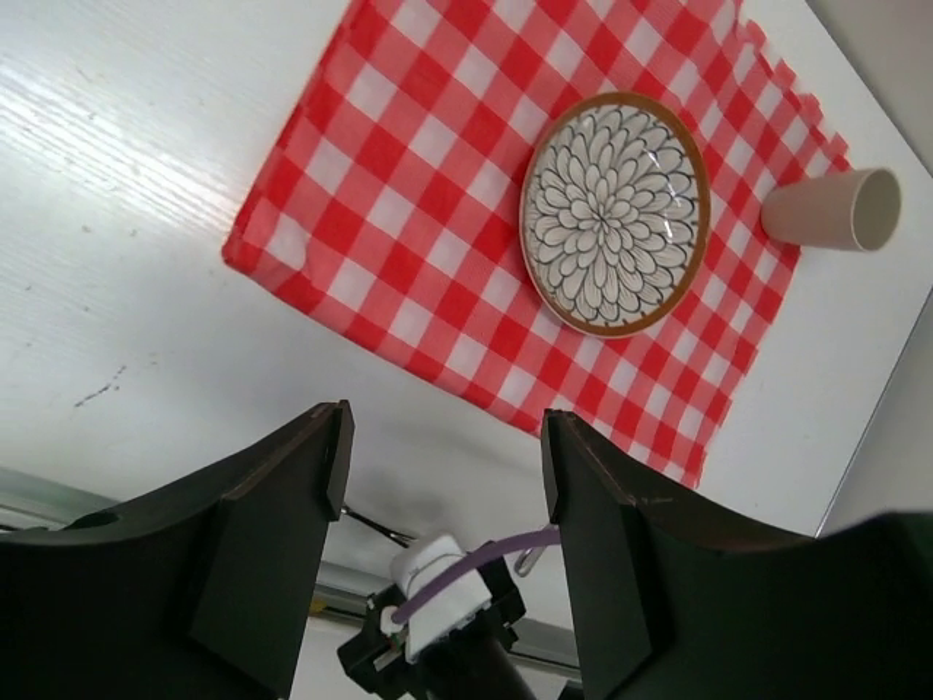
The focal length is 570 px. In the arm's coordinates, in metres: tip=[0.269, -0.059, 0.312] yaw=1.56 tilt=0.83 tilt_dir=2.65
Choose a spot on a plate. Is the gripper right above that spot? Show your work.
Plate: at (614, 215)
Where the gripper would land: (270, 315)
Offset right in the picture ≈ 0.299 m
Offset up in the picture ≈ 0.081 m
Picture right, in the arm's axes = (cos(yaw), sin(yaw)) = (cos(1.56), sin(1.56)) = (0.011, 1.000)
Picture up, in the arm's axes = (-sin(yaw), cos(yaw)) = (-1.000, 0.011)
Move = offset right · picture right + offset up · picture up = 0.299 · (0.011, 1.000) + 0.081 · (-1.000, 0.011) = (-0.078, 0.300) m
Goal = tip + move = (0.269, -0.059) + (-0.078, 0.300) = (0.191, 0.241) m
Length of the move = √((-0.078)² + 0.300²) = 0.310 m
Lined up (within 0.02 m)? 0.310 ≥ 0.02, so no
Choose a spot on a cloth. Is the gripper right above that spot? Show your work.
Cloth: at (376, 225)
Where the gripper would land: (270, 315)
Offset right in the picture ≈ 0.077 m
Offset up in the picture ≈ 0.066 m
Picture right, in the arm's axes = (cos(yaw), sin(yaw)) = (cos(1.56), sin(1.56)) = (0.011, 1.000)
Picture up, in the arm's axes = (-sin(yaw), cos(yaw)) = (-1.000, 0.011)
Move = offset right · picture right + offset up · picture up = 0.077 · (0.011, 1.000) + 0.066 · (-1.000, 0.011) = (-0.065, 0.078) m
Goal = tip + move = (0.269, -0.059) + (-0.065, 0.078) = (0.204, 0.019) m
Length of the move = √((-0.065)² + 0.078²) = 0.102 m
Lined up (within 0.02 m)? 0.102 ≥ 0.02, so no
